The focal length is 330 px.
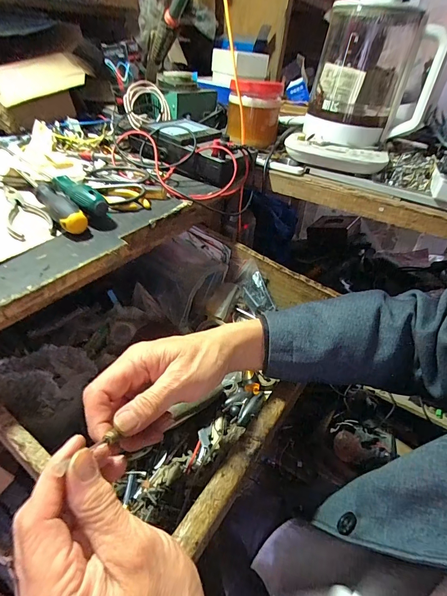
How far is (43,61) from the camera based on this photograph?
54.8 cm

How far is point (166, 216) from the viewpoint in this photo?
42.7 cm

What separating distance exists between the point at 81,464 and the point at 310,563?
0.37 metres

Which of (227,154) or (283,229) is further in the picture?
(283,229)

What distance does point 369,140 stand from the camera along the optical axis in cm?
57.7

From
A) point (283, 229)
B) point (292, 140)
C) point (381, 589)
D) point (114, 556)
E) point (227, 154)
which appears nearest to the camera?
point (114, 556)

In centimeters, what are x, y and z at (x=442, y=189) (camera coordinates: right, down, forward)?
(30.1, -14.9, 45.9)

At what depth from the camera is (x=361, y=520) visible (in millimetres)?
303

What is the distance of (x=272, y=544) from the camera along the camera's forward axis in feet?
1.47

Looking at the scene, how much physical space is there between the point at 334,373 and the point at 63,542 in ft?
0.86

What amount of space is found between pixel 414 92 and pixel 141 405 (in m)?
0.80

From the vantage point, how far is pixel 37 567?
0.16m

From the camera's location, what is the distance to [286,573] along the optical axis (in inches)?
16.50

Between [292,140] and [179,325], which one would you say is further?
[292,140]

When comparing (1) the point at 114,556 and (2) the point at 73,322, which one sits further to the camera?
(2) the point at 73,322

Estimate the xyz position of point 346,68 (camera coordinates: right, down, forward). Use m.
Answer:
(0.245, -0.457, 0.664)

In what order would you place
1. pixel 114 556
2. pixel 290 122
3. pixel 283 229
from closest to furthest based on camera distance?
pixel 114 556 < pixel 290 122 < pixel 283 229

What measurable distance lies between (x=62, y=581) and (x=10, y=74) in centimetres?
65.0

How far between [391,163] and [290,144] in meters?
0.17

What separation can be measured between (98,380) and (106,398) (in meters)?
0.02

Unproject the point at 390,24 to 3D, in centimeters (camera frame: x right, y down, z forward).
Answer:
(25.3, -41.5, 50.6)

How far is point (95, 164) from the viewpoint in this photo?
493 mm

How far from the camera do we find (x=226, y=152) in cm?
48.0
